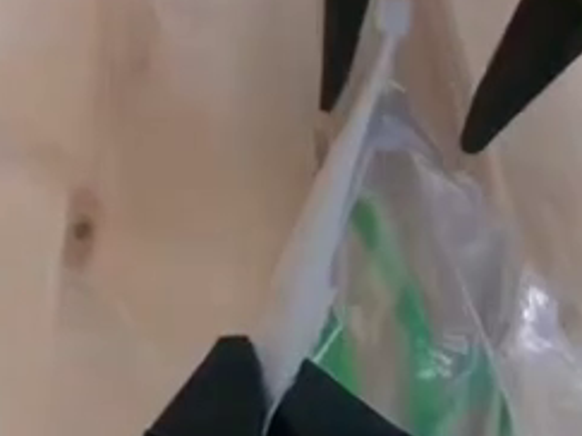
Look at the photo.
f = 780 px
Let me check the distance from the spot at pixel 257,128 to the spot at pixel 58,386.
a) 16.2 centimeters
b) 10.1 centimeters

b

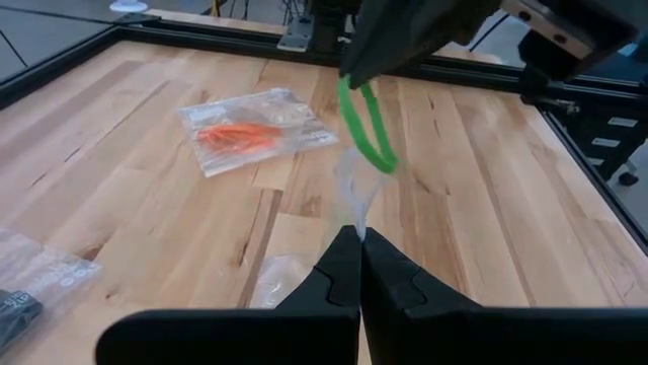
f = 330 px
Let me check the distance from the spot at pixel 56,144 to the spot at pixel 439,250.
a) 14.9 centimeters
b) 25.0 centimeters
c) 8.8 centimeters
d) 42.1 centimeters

d

